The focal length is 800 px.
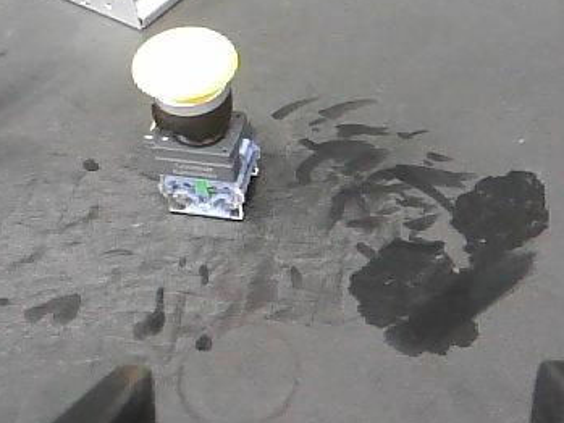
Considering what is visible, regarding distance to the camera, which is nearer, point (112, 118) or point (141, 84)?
point (141, 84)

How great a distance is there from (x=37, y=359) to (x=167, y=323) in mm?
48

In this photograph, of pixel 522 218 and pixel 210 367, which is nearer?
pixel 210 367

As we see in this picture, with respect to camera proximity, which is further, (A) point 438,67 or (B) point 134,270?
(A) point 438,67

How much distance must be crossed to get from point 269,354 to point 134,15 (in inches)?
8.50

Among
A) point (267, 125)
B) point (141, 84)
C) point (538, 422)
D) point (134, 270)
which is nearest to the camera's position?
point (538, 422)

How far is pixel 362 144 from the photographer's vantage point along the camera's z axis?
369mm

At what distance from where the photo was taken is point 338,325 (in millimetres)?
306

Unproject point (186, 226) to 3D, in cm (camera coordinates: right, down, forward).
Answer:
(-4.0, 0.7, 34.5)

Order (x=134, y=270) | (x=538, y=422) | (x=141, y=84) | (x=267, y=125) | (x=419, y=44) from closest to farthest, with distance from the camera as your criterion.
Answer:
(x=538, y=422), (x=141, y=84), (x=134, y=270), (x=267, y=125), (x=419, y=44)

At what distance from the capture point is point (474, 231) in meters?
0.33

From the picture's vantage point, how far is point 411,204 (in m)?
0.34

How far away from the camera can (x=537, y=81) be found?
1.274 ft

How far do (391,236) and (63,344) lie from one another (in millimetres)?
135

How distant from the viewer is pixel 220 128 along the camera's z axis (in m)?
0.32

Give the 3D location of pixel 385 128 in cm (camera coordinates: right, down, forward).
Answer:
(4.9, -3.9, 37.4)

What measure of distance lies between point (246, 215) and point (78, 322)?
3.17 inches

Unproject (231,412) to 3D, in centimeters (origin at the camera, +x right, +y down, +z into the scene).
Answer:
(-1.8, 7.1, 28.6)

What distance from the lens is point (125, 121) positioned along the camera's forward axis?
0.39 meters

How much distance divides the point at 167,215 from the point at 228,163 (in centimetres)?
4.6

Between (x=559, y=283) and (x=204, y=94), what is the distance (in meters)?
0.15

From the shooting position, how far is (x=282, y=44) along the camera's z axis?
0.42 metres

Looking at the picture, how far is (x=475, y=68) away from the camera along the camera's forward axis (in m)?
0.40
